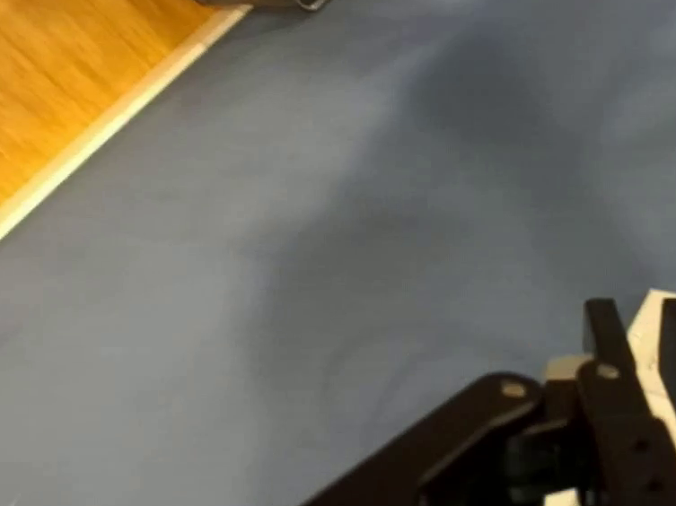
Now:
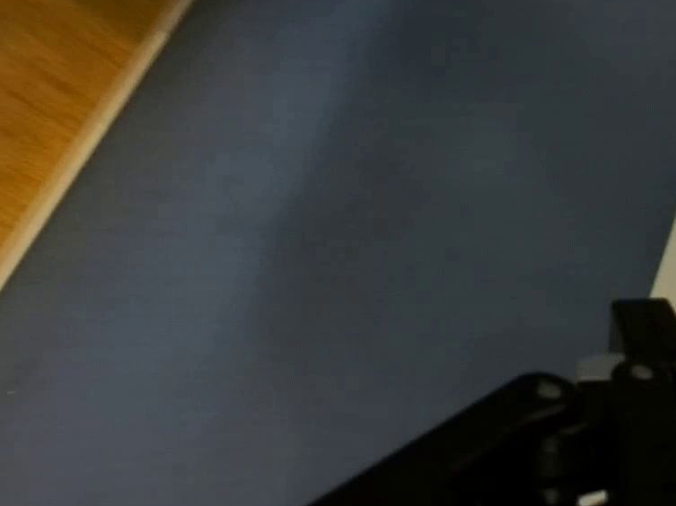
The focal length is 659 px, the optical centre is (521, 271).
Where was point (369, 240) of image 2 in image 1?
[367, 293]
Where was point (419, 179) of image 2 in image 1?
[422, 249]
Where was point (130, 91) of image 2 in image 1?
[156, 91]
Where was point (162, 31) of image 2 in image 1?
[200, 44]
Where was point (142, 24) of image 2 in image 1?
[182, 33]
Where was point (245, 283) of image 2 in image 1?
[243, 305]
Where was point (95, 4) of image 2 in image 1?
[142, 7]
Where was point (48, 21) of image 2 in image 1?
[95, 14]
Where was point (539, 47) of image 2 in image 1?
[547, 160]
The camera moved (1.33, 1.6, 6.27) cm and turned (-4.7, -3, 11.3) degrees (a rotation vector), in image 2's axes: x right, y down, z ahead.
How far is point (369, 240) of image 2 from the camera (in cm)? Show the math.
Match in image 1: (367, 293)
Lens distortion: small
Without the rotation = (367, 293) rotated by (4.7, 3, -11.3) degrees = (405, 265)
Disparity in x = 405 - 369 = 36 px
Pixels from centre = 405 - 521 = -116 px
Depth = (focal length * move right - pixels from centre * move ahead) / disparity = (659 * 1.33 - (-116) * 6.27) / 36 = (876.47 - (-727.32)) / 36 = 1603.79 / 36 = 44.5 cm
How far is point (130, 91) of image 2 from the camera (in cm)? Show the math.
Match in image 1: (156, 91)
Lens distortion: small
Without the rotation = (156, 91) rotated by (4.7, 3, -11.3) degrees = (160, 110)
Disparity in x = 160 - 130 = 30 px
Pixels from centre = 160 - 521 = -361 px
Depth = (focal length * move right - pixels from centre * move ahead) / disparity = (659 * 1.33 - (-361) * 6.27) / 30 = (876.47 - (-2263.47)) / 30 = 3139.94 / 30 = 104.7 cm
